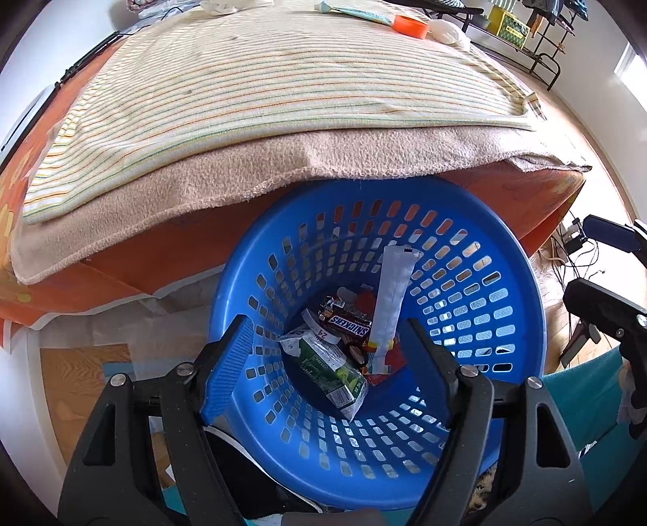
### Does the camera see pixel (338, 465) from a shorter distance than the green-and-white milk carton at pixel (328, 369)?
A) No B) Yes
B)

### How far away does the long white sachet at pixel (391, 295) sit from the point where this was shot?
A) 474 mm B) 99 mm C) 281 mm D) 167 mm
C)

### Would you say pixel (392, 54) or pixel (150, 225) is farther from the camera?
A) pixel (150, 225) B) pixel (392, 54)
B)

